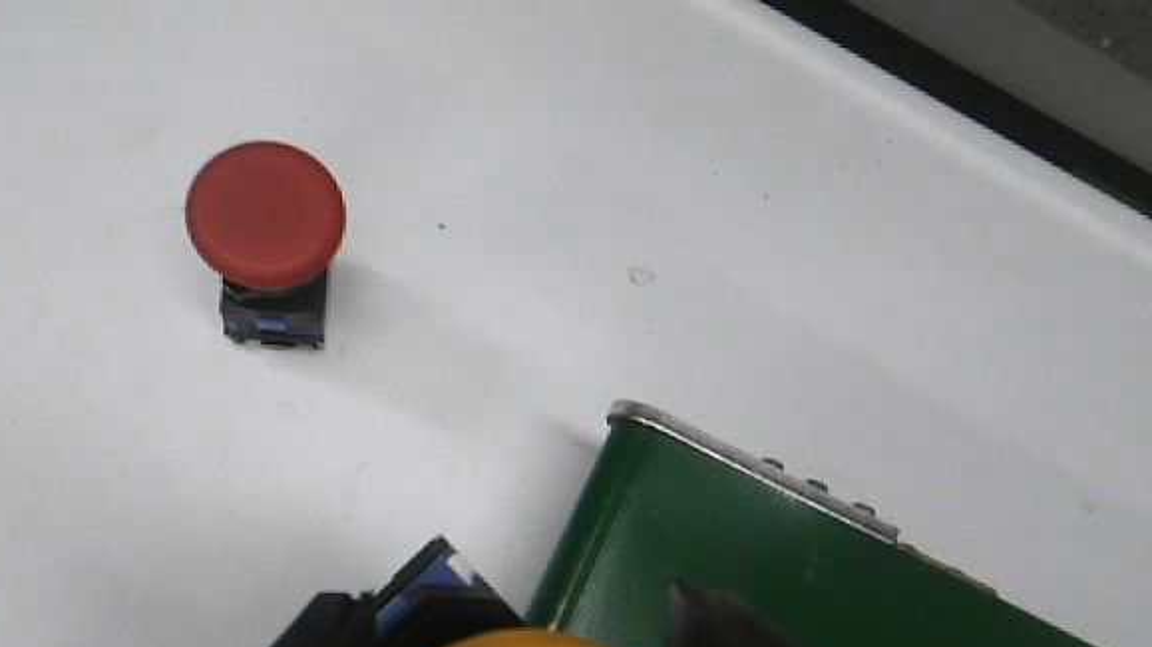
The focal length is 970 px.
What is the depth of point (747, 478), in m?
0.256
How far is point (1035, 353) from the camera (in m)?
0.357
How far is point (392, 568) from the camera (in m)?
0.307
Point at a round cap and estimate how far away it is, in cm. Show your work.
Location: (265, 204)
Edge pixels: (211, 160), (321, 270)
Size in pixels = sqrt((321 - 211)^2 + (270 - 160)^2) = 156 px
True size: about 3.8 cm
Depth = focal length * true size / size in pixels = 970 * 3.8 / 156 = 23.6 cm
